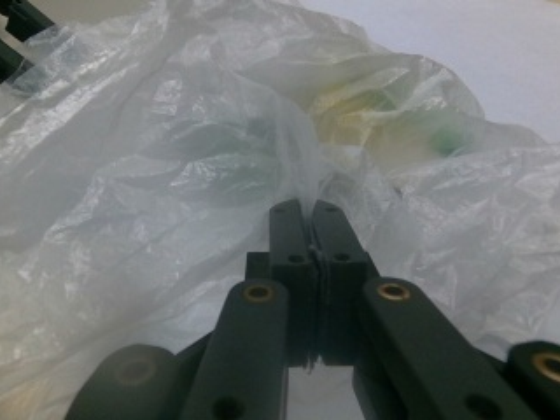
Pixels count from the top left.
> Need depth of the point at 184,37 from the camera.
20.9 cm
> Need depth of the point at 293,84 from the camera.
20.5 cm
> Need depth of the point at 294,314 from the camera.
8.1 cm
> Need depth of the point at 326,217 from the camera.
10.8 cm
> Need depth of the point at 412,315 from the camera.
6.4 cm
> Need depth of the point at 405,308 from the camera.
6.6 cm
